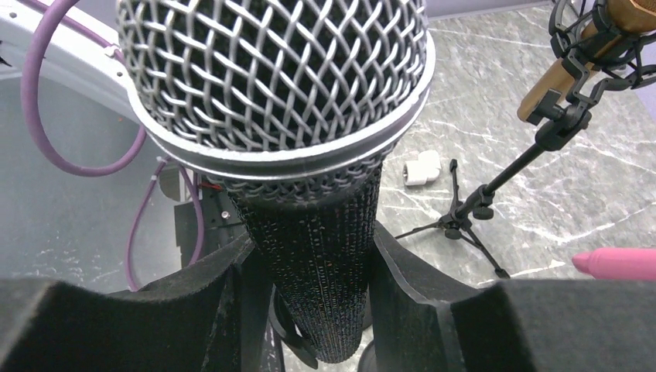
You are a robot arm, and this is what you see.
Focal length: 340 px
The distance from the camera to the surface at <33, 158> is 55.1 cm.
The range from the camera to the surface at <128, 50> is 5.2 cm.
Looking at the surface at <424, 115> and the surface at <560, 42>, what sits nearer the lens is the surface at <560, 42>.
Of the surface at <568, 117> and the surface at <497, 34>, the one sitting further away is the surface at <497, 34>.
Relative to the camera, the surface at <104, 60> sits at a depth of 32.7 cm.
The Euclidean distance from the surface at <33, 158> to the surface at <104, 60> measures 36.2 cm.
